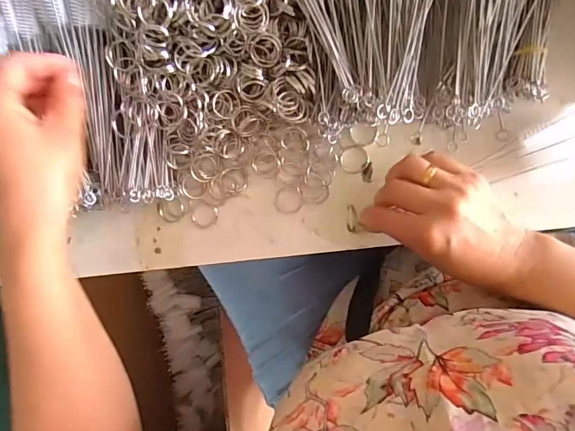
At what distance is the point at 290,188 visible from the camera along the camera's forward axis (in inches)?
14.66

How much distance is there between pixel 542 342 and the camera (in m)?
0.220

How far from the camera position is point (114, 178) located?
1.188 feet

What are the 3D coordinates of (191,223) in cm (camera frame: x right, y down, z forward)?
(-9.0, 0.7, 38.8)

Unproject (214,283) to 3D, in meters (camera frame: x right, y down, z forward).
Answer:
(-0.082, 0.076, 0.469)

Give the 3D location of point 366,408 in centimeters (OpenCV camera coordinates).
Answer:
(4.4, 10.6, 23.2)

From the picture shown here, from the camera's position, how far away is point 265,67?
0.344m

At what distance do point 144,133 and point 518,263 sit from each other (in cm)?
31.1

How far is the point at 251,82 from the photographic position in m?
0.342

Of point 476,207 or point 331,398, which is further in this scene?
point 476,207

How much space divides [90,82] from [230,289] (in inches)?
9.73

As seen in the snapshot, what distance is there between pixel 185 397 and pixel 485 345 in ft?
3.378

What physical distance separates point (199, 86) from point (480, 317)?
280mm

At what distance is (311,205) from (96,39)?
0.231m

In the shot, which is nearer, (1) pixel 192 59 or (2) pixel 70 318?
(2) pixel 70 318

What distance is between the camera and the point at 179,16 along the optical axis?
32.3 centimetres

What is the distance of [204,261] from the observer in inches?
15.34

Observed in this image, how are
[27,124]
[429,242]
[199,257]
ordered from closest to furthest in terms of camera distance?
[27,124] < [429,242] < [199,257]

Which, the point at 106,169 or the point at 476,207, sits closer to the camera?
the point at 476,207

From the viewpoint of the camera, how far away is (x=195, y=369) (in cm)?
106.3

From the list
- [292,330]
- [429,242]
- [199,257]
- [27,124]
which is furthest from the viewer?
[292,330]

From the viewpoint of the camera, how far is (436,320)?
0.927ft

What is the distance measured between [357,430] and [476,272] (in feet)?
0.456
